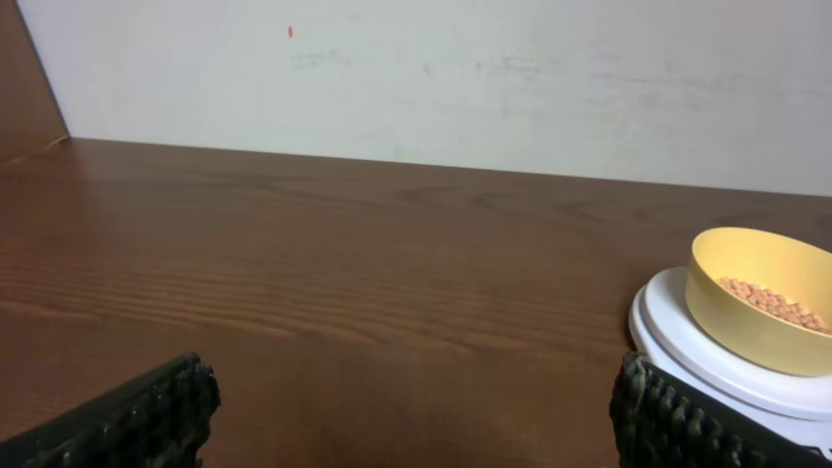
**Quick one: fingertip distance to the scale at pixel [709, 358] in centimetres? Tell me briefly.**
Around 26.5 centimetres, I'd say.

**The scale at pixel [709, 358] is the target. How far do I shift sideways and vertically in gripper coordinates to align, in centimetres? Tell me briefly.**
Move 19.0 centimetres to the right and 12.1 centimetres down.

